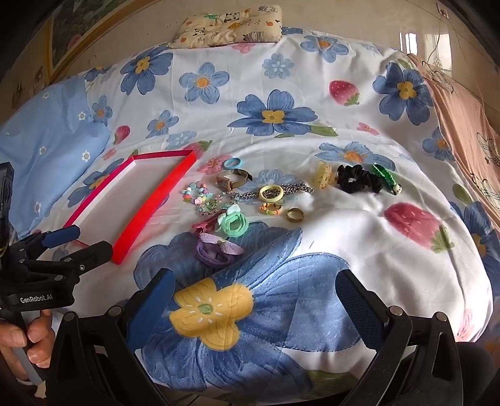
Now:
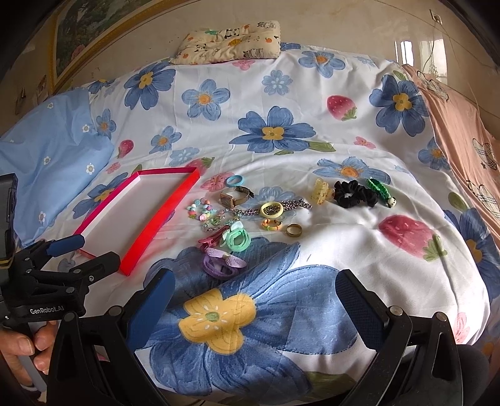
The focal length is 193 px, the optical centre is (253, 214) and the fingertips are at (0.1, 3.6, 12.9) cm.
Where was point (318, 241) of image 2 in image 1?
[321, 227]
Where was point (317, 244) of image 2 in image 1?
[321, 230]
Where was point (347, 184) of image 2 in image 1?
[350, 168]
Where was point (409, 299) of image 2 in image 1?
[417, 293]
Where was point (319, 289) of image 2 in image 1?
[322, 280]
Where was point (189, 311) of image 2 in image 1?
[180, 303]
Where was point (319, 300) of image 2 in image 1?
[322, 292]
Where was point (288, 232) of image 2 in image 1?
[289, 217]
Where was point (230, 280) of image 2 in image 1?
[225, 268]
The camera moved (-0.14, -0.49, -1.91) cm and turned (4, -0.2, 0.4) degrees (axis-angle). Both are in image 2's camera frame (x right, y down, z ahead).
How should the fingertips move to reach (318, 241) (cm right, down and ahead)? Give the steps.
Same point in image 1: (321, 227)
Lens distortion: small
Without the rotation = (321, 227) rotated by (-4, 0.2, -0.4) degrees = (322, 240)
Parallax in x = 322 − 318 = 4 px, too small to triangulate
Depth ≈ 21.5 cm
Right of the camera ≈ 7.6 cm
Down from the camera ≈ 3.2 cm
From the fingertips = (right, down, depth) − fingertips = (7.6, 3.2, 21.5) − (0.1, 3.6, 12.9) = (7.5, -0.4, 8.6) cm
Between the fingers? no
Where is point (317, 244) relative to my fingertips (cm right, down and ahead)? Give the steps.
Same point in image 1: (321, 230)
Lens distortion: small
Without the rotation = (321, 230) rotated by (-4, 0.2, -0.4) degrees = (322, 243)
Parallax in x = 322 − 317 = 5 px, too small to triangulate
Depth ≈ 21.3 cm
Right of the camera ≈ 7.4 cm
Down from the camera ≈ 3.5 cm
From the fingertips = (right, down, depth) − fingertips = (7.4, 3.5, 21.3) − (0.1, 3.6, 12.9) = (7.3, -0.1, 8.4) cm
Between the fingers? no
